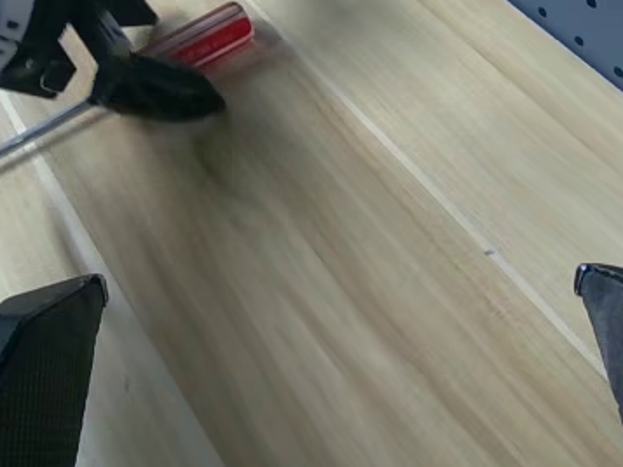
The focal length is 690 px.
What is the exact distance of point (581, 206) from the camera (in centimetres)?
29.6

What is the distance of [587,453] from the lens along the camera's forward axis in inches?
9.98

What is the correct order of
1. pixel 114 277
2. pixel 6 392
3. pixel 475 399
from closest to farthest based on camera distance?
pixel 6 392
pixel 475 399
pixel 114 277

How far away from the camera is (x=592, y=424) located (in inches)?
10.14

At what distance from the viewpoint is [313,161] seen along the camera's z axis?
323 millimetres

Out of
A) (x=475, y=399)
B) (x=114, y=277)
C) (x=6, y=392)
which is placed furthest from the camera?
(x=114, y=277)

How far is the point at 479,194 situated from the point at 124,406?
176 millimetres

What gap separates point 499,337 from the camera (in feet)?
0.904

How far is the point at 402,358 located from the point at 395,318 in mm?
17

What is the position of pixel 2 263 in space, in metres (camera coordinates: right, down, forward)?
(-0.147, 0.015, 0.322)

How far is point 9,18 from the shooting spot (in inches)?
9.96

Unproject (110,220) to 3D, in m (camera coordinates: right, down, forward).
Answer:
(-0.095, -0.006, 0.324)

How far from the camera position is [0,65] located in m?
0.266

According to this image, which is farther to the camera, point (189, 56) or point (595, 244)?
point (189, 56)

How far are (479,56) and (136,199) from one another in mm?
179

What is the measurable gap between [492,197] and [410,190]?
35 millimetres

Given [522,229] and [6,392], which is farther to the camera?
[522,229]

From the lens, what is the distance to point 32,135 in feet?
1.148

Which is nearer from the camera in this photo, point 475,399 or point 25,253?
point 475,399

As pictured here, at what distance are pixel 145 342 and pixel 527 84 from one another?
21.1cm

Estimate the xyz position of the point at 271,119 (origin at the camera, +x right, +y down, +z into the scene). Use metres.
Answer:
(-0.020, -0.056, 0.338)

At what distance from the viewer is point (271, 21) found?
1.207ft

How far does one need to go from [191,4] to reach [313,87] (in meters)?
0.097
